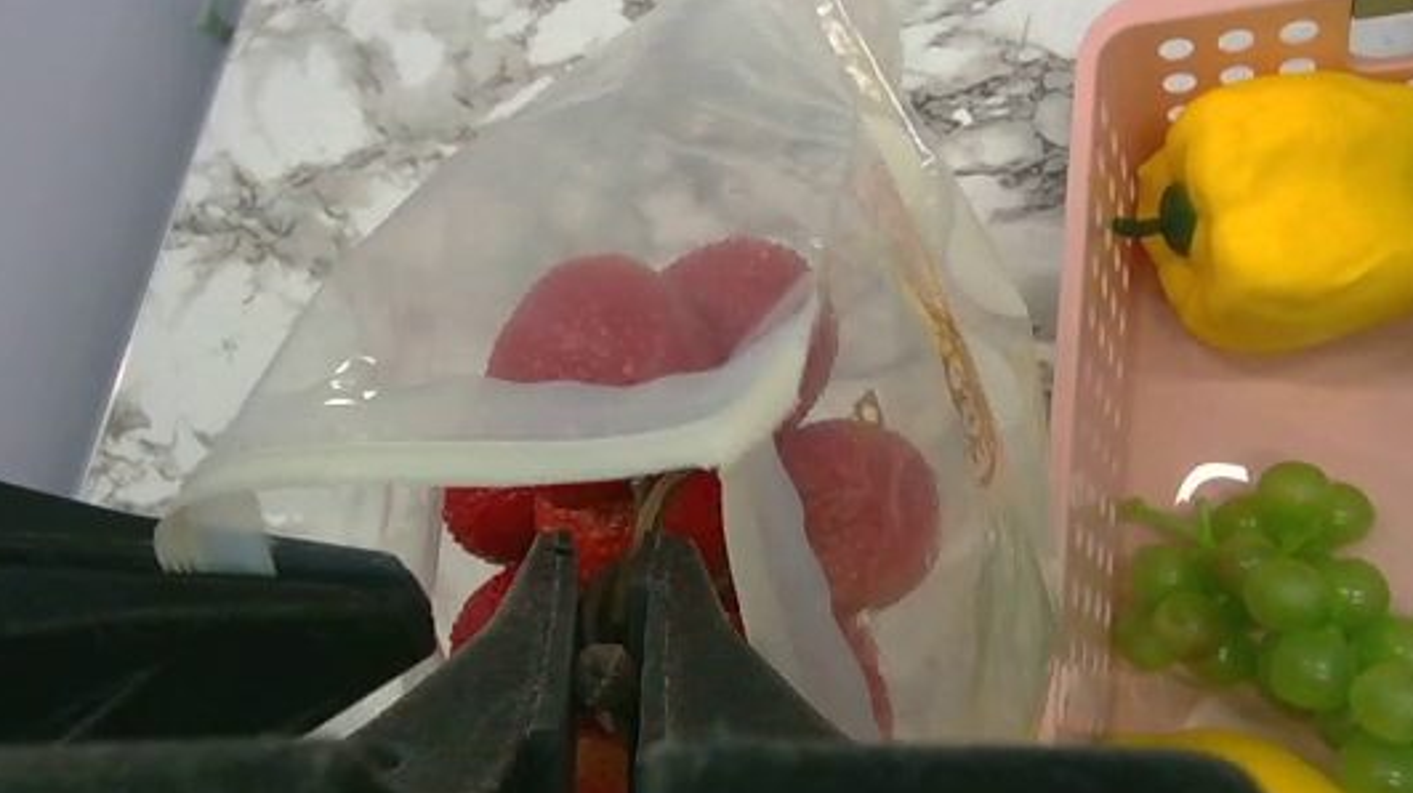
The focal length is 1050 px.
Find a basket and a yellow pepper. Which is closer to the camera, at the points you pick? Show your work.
Basket: at (1401, 408), depth ≈ 29.8 cm
Yellow pepper: at (1313, 208), depth ≈ 26.1 cm
Depths: 26.1 < 29.8
Closer: yellow pepper
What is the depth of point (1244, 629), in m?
0.28
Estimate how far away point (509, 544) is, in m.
0.15
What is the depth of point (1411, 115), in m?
0.26
